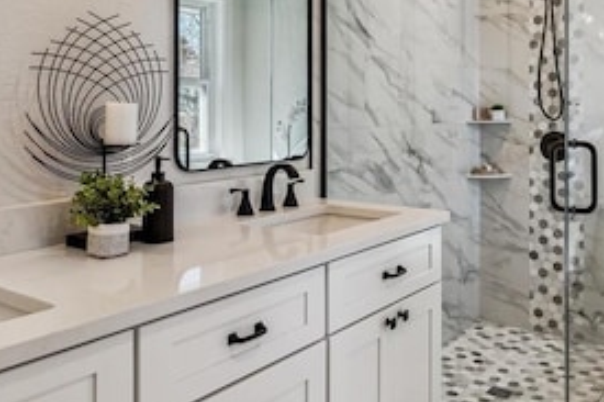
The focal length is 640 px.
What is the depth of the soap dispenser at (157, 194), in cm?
165.0
